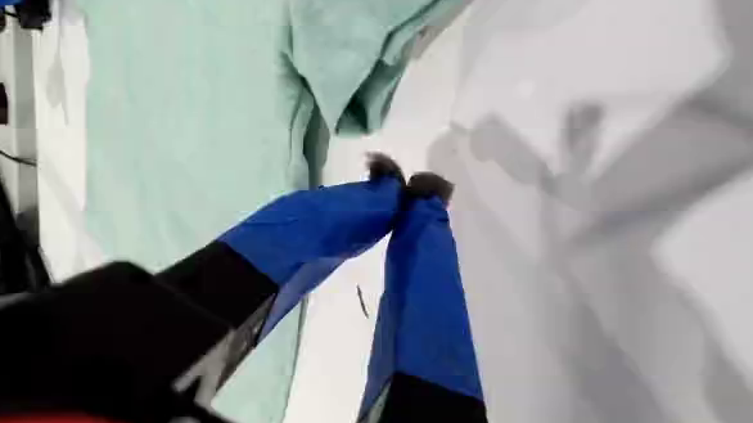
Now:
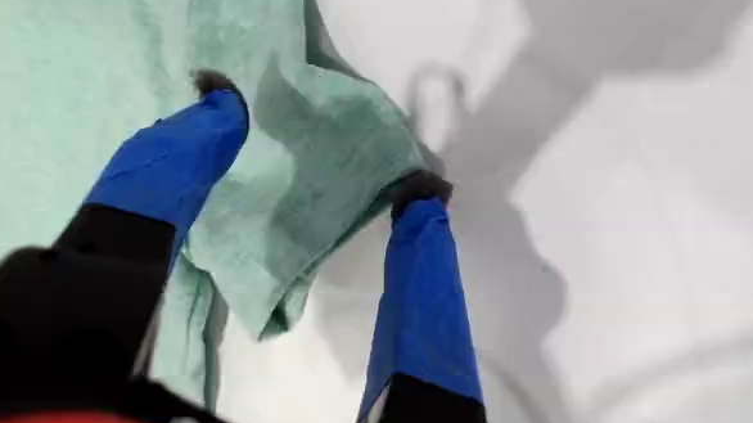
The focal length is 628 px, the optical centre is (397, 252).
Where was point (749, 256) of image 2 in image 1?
out of view
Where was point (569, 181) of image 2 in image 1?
out of view
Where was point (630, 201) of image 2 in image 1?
out of view
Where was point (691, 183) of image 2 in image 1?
out of view
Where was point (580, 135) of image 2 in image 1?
out of view
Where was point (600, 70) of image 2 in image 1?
out of view
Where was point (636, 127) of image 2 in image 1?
out of view
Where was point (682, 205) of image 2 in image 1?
out of view
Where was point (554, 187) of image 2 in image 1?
out of view
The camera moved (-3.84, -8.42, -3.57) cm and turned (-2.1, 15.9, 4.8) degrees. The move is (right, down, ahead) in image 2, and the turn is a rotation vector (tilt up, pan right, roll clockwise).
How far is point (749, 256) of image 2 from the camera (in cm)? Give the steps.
In image 1: out of view, so can't triangulate
Estimated depth ≈ 15.0 cm
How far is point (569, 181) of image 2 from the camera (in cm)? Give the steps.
In image 1: out of view, so can't triangulate
Estimated depth ≈ 16.5 cm
